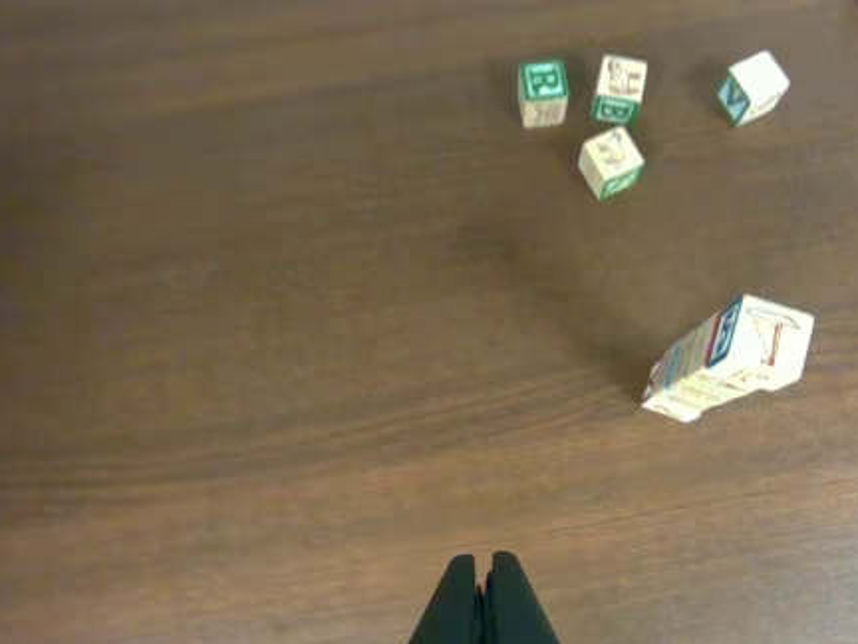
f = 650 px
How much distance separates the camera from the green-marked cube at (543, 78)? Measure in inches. 17 inches
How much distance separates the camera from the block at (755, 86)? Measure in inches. 17 inches
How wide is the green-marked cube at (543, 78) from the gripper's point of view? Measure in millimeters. 33 millimeters
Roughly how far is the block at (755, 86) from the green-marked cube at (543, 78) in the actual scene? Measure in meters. 0.14 meters
